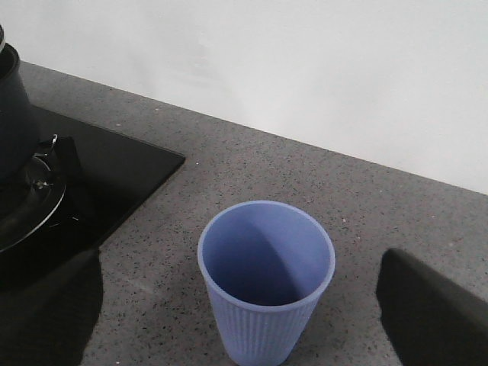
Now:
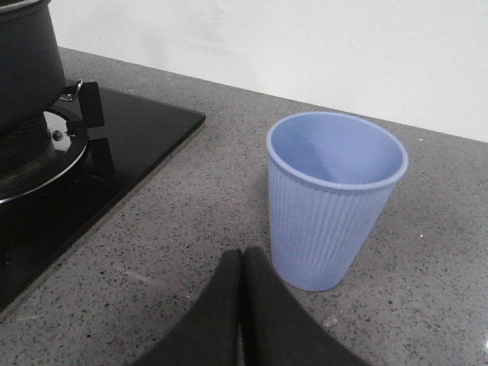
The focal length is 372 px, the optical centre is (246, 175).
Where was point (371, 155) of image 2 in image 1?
[310, 249]
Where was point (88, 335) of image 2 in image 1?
out of view
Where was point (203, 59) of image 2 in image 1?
[190, 91]
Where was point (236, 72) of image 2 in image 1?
[222, 105]
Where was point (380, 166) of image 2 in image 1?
[316, 264]
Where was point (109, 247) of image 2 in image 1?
hidden
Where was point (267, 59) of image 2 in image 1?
[250, 95]
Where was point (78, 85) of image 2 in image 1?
[53, 140]
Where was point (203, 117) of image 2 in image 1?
[183, 158]
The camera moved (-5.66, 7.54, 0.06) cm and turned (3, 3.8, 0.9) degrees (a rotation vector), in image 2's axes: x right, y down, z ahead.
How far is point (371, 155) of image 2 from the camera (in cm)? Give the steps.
In image 1: (310, 249)
Lens distortion: small
Without the rotation = (310, 249) rotated by (-3, -3.8, -0.9) degrees = (287, 268)
Disparity in y = 268 - 155 = 113 px
Pixels from centre = 268 - 175 = 93 px
Depth = (focal length * move down - pixels from centre * move ahead) / disparity = (372 * 7.54 - 93 * 0.06) / 113 = (2804.88 - 5.58) / 113 = 2799.3 / 113 = 24.8 cm
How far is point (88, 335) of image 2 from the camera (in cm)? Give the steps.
In image 1: out of view, so can't triangulate
Depth: about 23.5 cm
